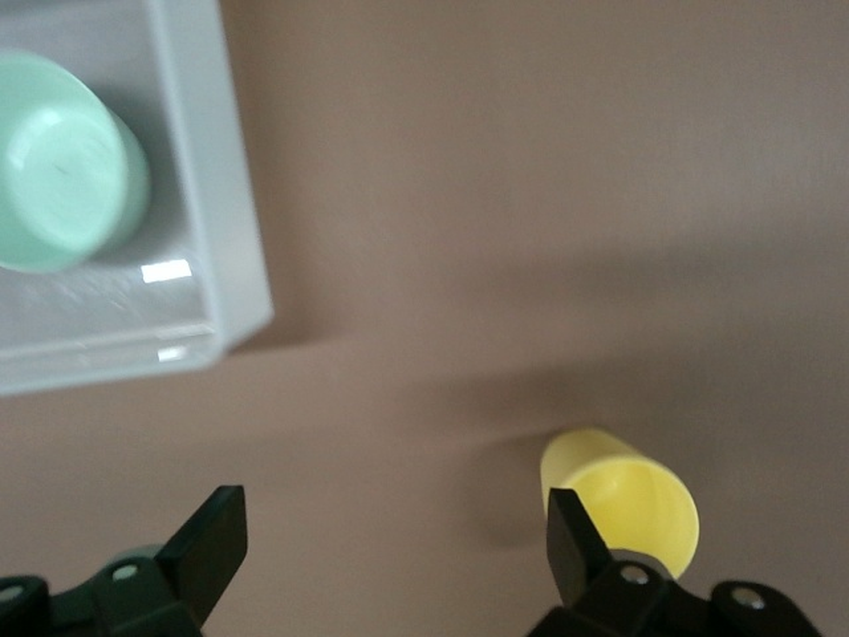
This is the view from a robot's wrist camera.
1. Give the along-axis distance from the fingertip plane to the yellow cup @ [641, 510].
Close to 15.2 cm.
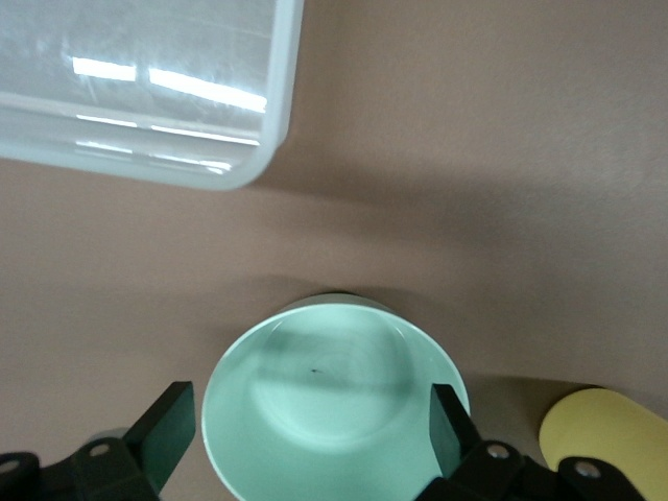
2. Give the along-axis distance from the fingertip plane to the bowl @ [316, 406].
Close to 5.8 cm.
